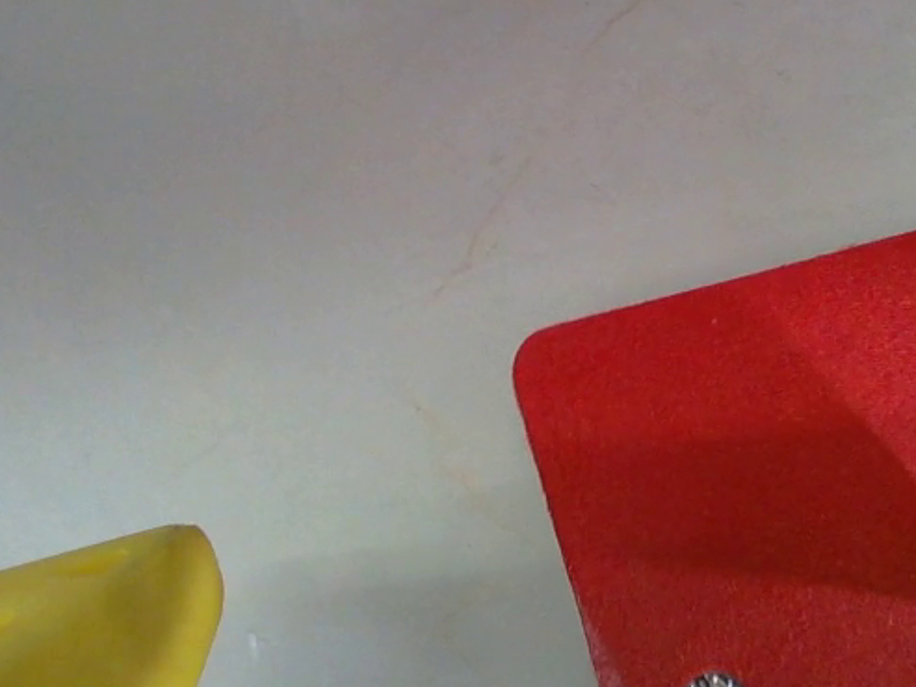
- Estimate depth: the red card holder at pixel column 773, row 448. I need it in cm. Roughly is fine. Digits only.
= 10
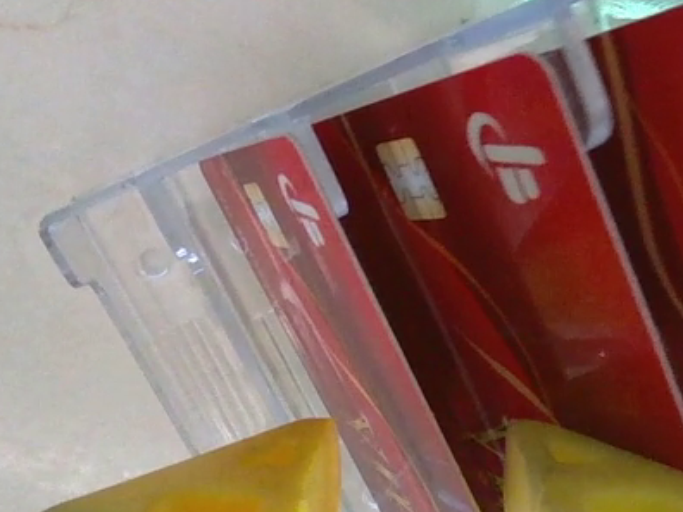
- Estimate depth: the red card at pixel column 266, row 190. I need it in cm. Roughly is fine. Digits only.
= 9
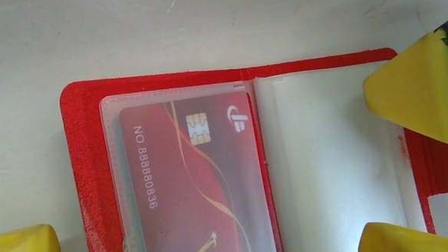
- Estimate depth: the red credit card at pixel column 191, row 148. I need it in cm. Roughly is fine. Digits only.
= 11
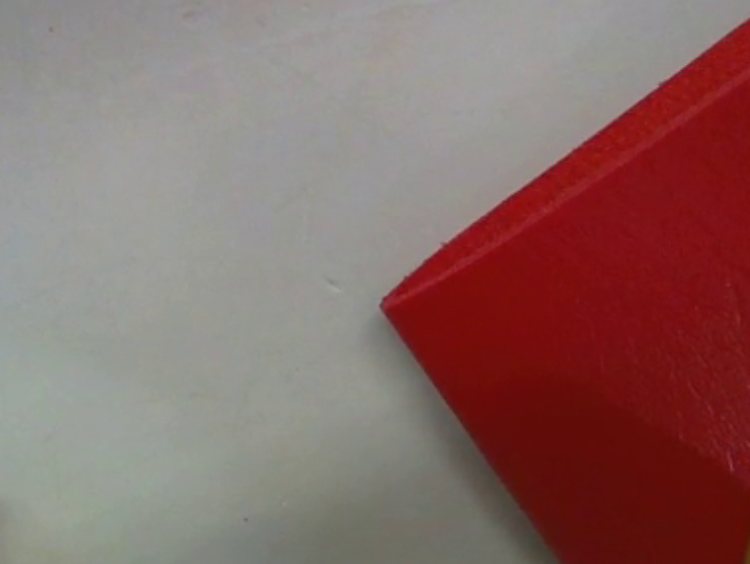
- Estimate depth: the red leather at pixel column 723, row 316. I need it in cm. Roughly is fine. Digits only.
= 9
